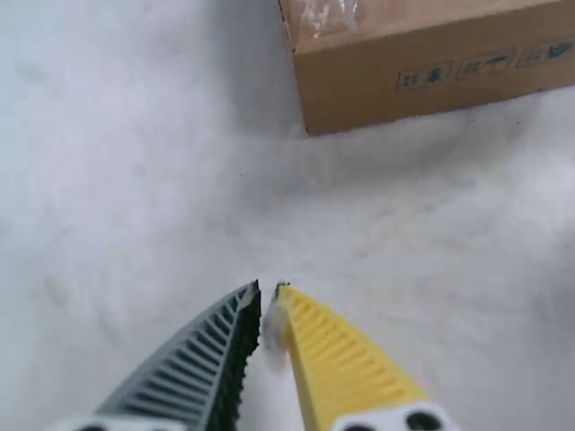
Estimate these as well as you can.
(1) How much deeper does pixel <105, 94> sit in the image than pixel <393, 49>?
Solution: 8 cm
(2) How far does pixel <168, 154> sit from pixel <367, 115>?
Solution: 10 cm
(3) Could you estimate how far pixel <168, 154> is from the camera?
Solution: 20 cm
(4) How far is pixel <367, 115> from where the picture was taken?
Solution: 19 cm
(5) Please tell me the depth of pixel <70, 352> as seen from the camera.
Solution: 18 cm
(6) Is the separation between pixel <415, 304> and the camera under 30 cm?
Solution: yes
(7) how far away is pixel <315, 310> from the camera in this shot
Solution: 12 cm
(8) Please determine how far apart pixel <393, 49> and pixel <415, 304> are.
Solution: 10 cm
